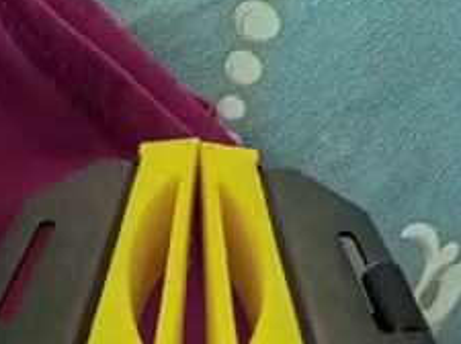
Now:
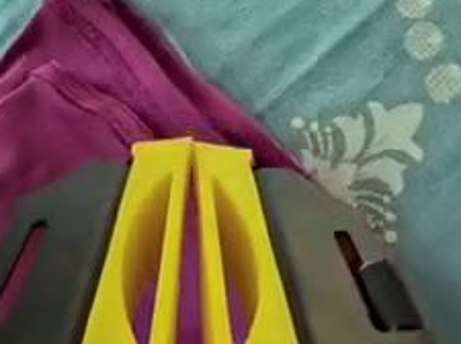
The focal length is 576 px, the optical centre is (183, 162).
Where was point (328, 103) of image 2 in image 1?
out of view
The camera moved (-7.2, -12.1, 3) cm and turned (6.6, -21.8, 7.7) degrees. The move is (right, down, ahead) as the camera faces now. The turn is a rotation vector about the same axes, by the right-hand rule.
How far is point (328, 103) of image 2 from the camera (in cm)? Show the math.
Same point in image 1: out of view, so can't triangulate
Estimated depth ≈ 30.2 cm
